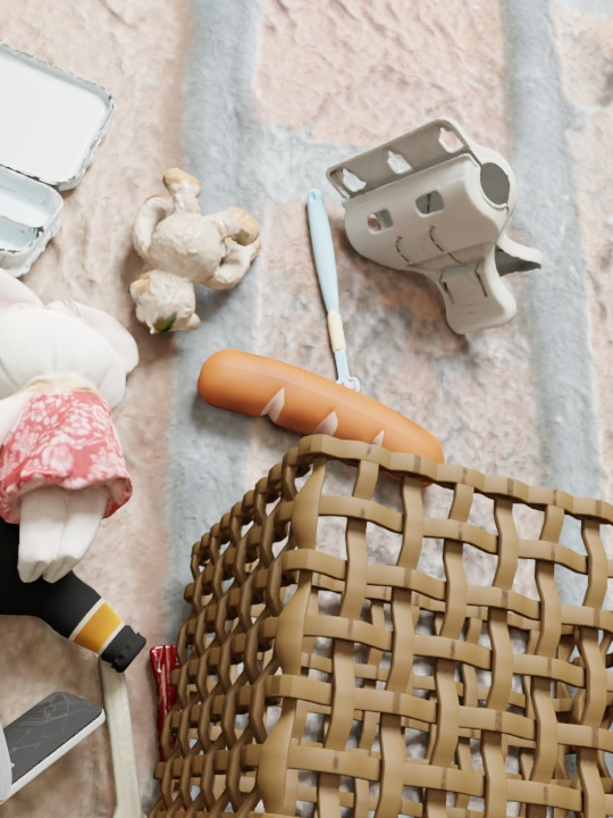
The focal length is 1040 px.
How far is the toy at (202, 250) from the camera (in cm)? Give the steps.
Opposite edges: (236, 206), (151, 333)
True span ~ 9.6 cm
Span in the image = sqrt((236 - 151)**2 + (333 - 206)**2) = 153 px
Distance from the camera = focal length * true span / span in the image = 1040 * 9.6 / 153 = 65.3 cm
